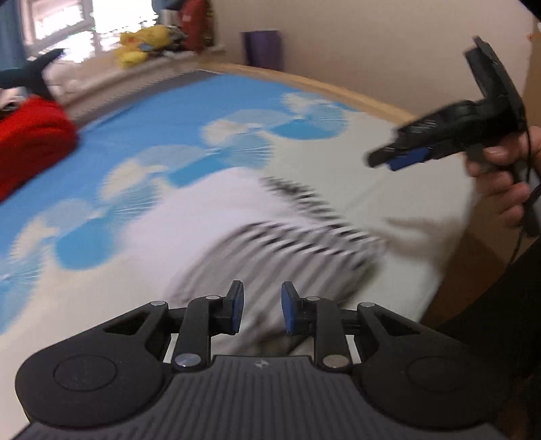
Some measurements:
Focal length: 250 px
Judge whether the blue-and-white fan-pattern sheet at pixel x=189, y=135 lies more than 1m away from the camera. No.
